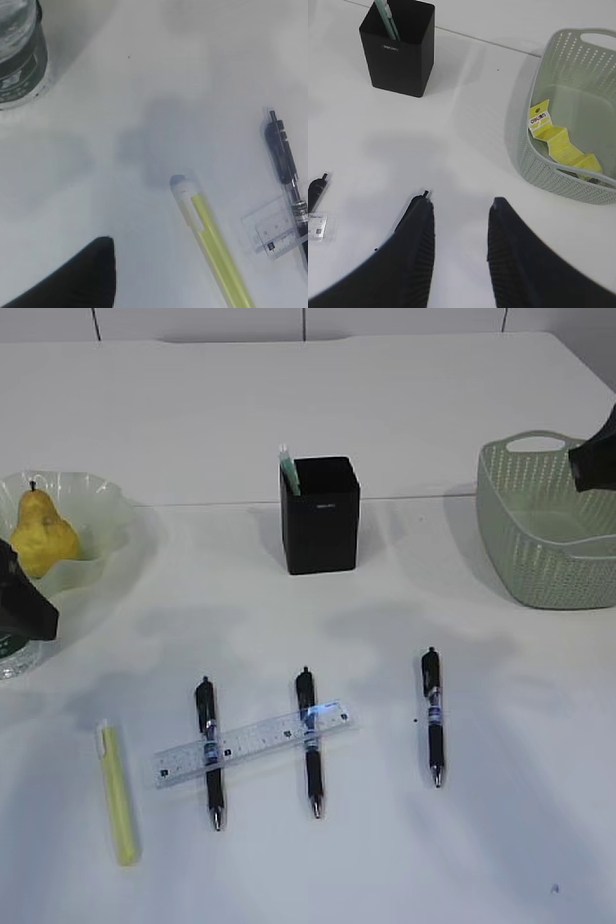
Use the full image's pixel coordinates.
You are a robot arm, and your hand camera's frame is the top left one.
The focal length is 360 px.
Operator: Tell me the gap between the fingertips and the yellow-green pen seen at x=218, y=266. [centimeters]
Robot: Around 14.2 cm.
